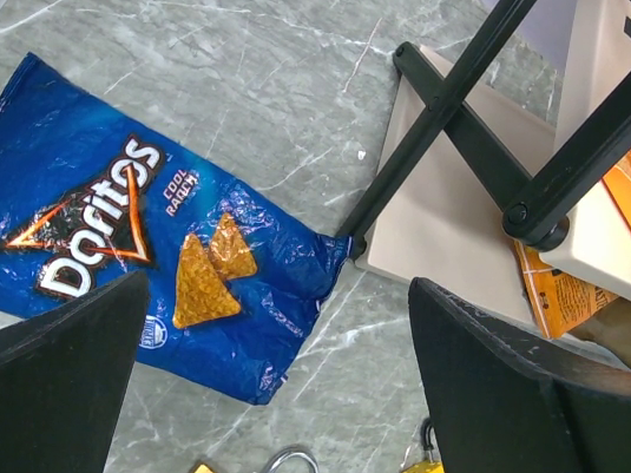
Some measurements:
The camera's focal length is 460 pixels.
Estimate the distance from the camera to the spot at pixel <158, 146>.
The camera is 355mm from the spot at pixel <158, 146>.
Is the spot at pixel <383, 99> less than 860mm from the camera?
Yes
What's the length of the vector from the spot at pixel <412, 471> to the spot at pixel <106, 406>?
Best guess: 420mm.
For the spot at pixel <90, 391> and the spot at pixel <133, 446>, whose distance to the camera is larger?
The spot at pixel <133, 446> is further.
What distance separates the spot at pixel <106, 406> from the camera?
115mm, roughly.
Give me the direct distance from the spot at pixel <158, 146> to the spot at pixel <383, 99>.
Straight line: 251mm.
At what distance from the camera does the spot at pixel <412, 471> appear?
Looks like 460mm.
